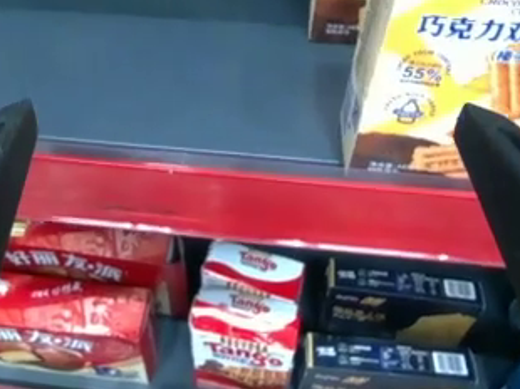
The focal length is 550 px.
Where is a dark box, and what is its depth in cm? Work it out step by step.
Location: (411, 302)
Edges: (325, 292), (507, 312)
Size in pixels = √((507 − 325)² + (312 − 292)²) = 183 px
True size ≈ 20.8 cm
Depth = focal length × true size / size in pixels = 550 × 20.8 / 183 = 62.5 cm
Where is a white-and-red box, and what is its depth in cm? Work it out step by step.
Location: (240, 269)
Edges: (204, 263), (302, 279)
Size in pixels = √((302 − 204)² + (279 − 263)²) = 99 px
True size ≈ 9.9 cm
Depth = focal length × true size / size in pixels = 550 × 9.9 / 99 = 55.0 cm
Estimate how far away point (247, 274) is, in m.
0.548
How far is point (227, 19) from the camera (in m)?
0.379
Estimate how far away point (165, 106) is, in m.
0.317
